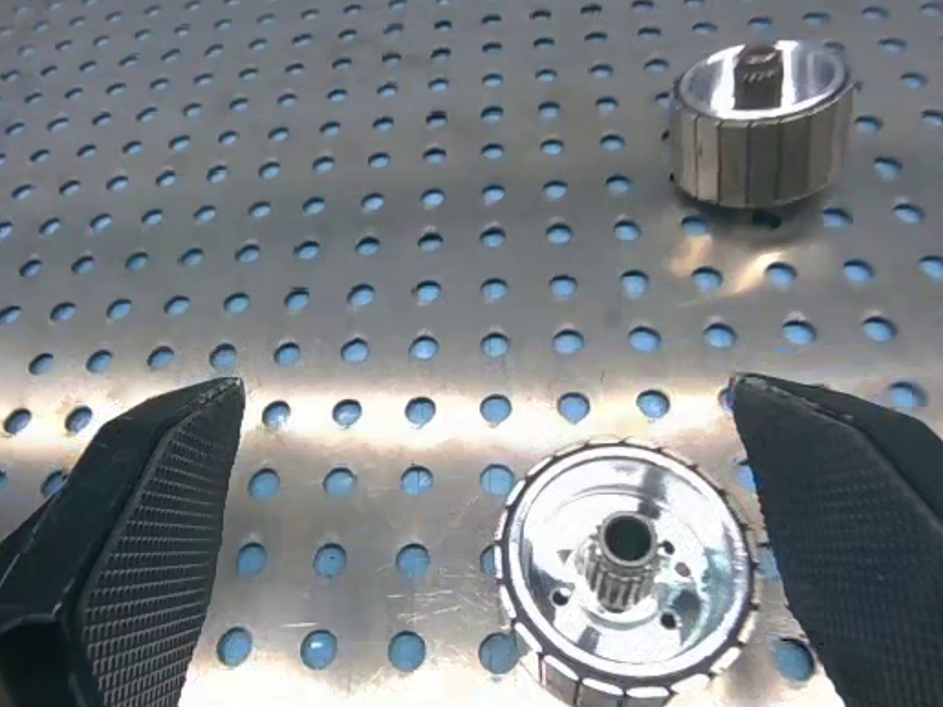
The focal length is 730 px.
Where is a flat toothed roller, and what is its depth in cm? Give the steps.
Position in the image: (625, 572)
Edges: (565, 449), (681, 680)
Span in the image = sqrt((681 - 565)^2 + (680 - 449)^2) = 258 px
Real span: about 3.8 cm
Distance from the camera = focal length * real span / span in the image = 730 * 3.8 / 258 = 10.8 cm
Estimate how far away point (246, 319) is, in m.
0.176
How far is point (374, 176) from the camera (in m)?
0.199
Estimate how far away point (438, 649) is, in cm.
12.6
